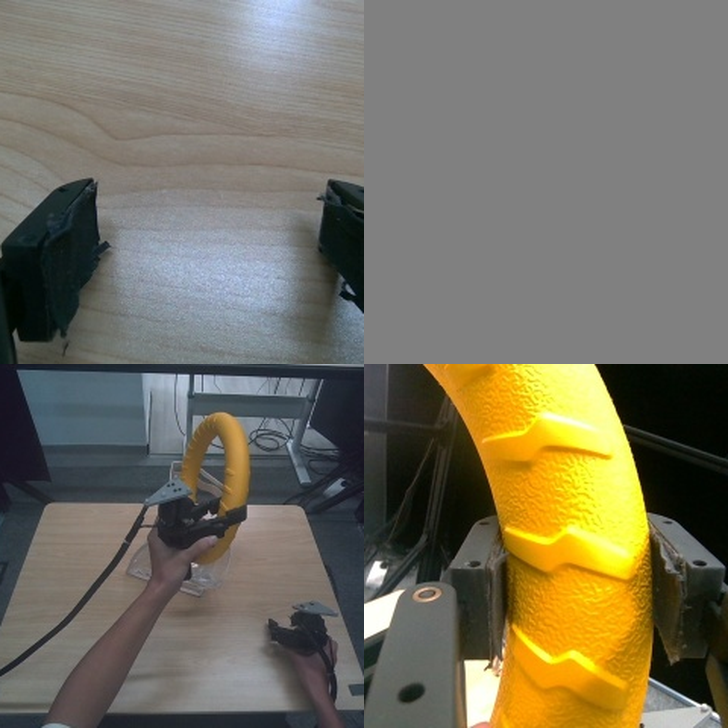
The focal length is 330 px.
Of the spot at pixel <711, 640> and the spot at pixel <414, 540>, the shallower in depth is the spot at pixel <711, 640>.
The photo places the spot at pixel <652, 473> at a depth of 3 feet.
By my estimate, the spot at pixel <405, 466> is 5 feet from the camera.
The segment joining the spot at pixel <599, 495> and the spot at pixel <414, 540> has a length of 6 feet.
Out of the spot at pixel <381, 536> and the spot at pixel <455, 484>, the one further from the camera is the spot at pixel <381, 536>.
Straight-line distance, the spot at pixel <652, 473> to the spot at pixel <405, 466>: 4 feet.
